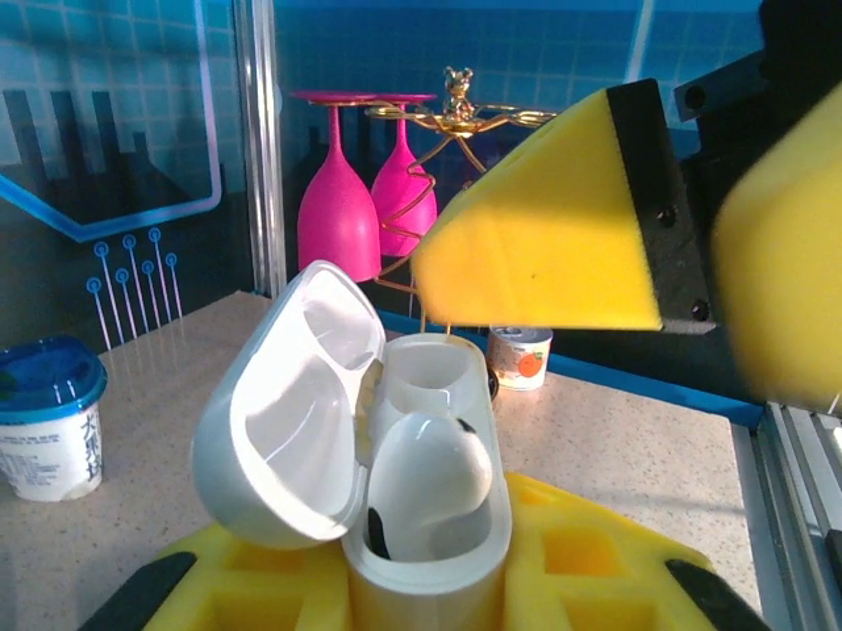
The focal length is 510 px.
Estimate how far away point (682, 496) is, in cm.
45.4
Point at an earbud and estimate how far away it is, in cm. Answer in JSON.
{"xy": [430, 466], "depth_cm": 6.2}
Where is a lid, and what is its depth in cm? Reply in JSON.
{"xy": [54, 377], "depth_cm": 38.4}
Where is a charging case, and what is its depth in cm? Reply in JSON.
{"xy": [279, 467], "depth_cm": 5.6}
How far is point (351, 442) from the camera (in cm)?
7.1
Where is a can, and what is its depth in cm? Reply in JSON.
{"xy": [519, 351], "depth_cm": 57.5}
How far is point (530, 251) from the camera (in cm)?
10.6
